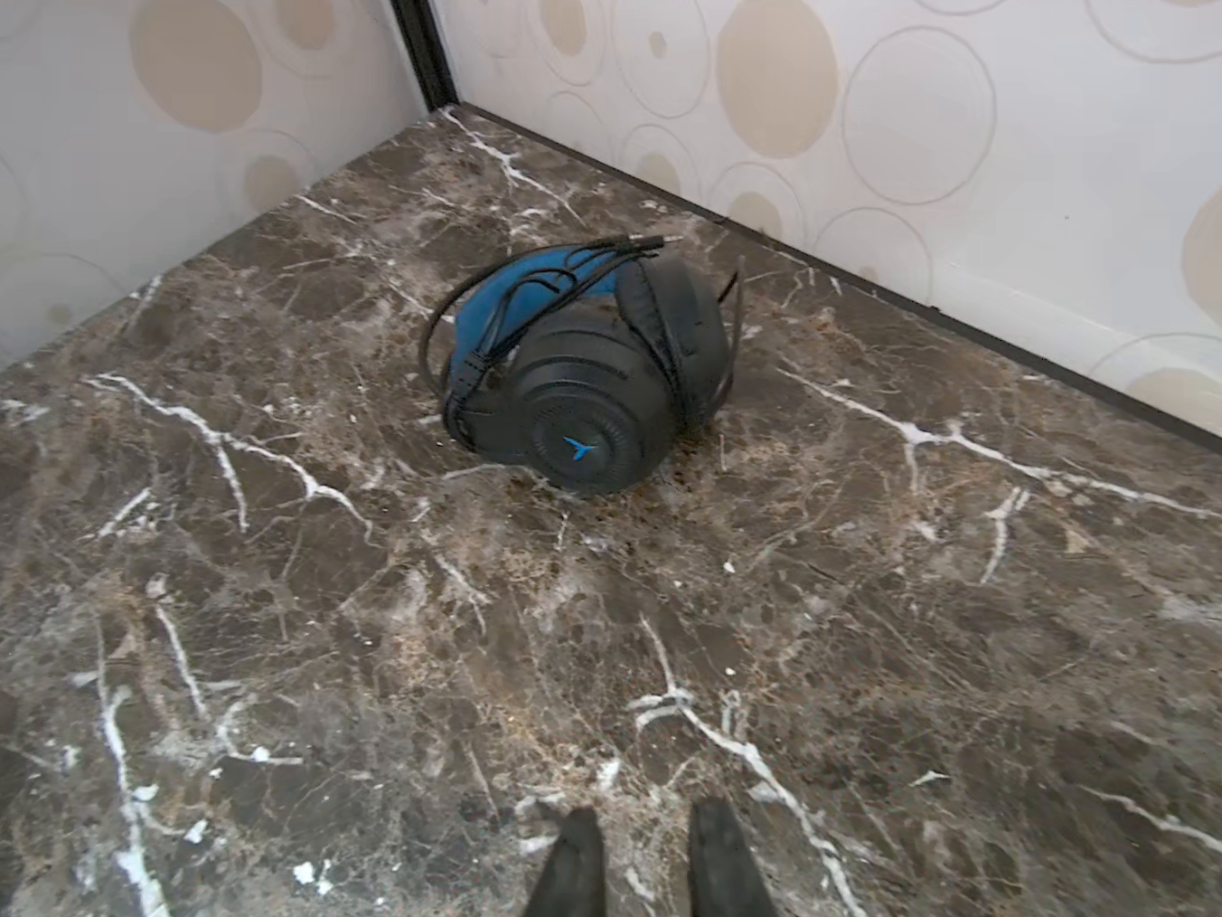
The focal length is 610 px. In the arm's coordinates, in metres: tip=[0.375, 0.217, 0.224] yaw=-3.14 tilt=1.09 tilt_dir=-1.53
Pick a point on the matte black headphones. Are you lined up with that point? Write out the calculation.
Matte black headphones: at (587, 390)
Where the gripper would land if it went straight down: (678, 909)
Offset right in the picture ≈ -0.037 m
Offset up in the picture ≈ 0.206 m
Picture right, in the arm's axes = (cos(yaw), sin(yaw)) = (cos(-3.14), sin(-3.14)) = (-1.000, -0.002)
Picture up, in the arm's axes = (-sin(yaw), cos(yaw)) = (0.002, -1.000)
Move = offset right · picture right + offset up · picture up = -0.037 · (-1.000, -0.002) + 0.206 · (0.002, -1.000) = (0.037, -0.206) m
Target = tip + move = (0.375, 0.217) + (0.037, -0.206) = (0.412, 0.011) m
Length of the move = √(0.037² + (-0.206)²) = 0.209 m
Lined up (within 0.02 m)? 0.209 ≥ 0.02, so no
